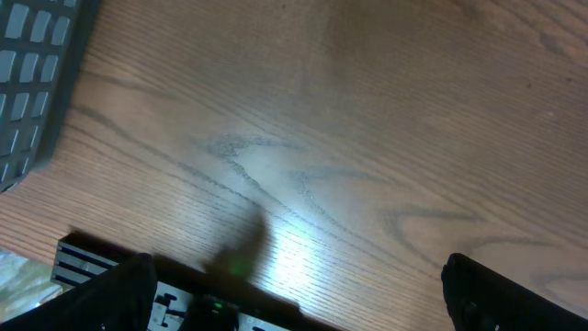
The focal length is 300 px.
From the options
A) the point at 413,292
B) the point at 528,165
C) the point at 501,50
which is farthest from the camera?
the point at 413,292

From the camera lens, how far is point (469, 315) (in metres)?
0.078

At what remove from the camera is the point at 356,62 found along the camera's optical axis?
308 millimetres

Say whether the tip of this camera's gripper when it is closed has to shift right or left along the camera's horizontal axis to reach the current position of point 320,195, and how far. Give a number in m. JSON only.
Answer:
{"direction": "right", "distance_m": 0.028}

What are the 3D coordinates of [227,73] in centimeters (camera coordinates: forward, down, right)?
(31.7, -9.9, -7.3)

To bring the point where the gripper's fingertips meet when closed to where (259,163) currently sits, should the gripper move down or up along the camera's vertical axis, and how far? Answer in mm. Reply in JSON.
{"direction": "up", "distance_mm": 37}

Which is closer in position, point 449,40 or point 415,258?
point 449,40

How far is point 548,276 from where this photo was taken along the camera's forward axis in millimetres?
351

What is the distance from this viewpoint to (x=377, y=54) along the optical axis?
30.5 cm

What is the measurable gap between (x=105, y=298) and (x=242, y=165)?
26.7cm

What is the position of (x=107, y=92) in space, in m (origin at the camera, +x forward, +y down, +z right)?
(0.328, -0.082, -0.210)

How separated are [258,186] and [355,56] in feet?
0.574

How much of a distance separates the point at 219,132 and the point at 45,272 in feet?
0.989

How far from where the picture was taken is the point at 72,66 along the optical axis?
0.311 m

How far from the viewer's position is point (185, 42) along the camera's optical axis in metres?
0.312

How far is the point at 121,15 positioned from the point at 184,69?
3.28 inches

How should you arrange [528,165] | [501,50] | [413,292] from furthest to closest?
[413,292]
[528,165]
[501,50]

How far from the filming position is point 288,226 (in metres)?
0.353

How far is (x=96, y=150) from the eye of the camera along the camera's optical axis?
34.3 cm

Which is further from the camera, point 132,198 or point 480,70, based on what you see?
point 132,198

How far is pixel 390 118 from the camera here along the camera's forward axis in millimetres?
319

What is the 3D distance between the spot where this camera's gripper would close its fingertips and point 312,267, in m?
0.284

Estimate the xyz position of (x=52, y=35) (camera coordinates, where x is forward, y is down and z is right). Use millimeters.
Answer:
(265, -117, -219)

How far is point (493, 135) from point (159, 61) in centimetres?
36.7

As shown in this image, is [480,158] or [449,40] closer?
[449,40]

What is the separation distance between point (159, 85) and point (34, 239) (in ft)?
0.859

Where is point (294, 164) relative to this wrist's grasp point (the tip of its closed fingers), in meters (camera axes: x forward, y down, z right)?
(0.240, -0.036, -0.001)
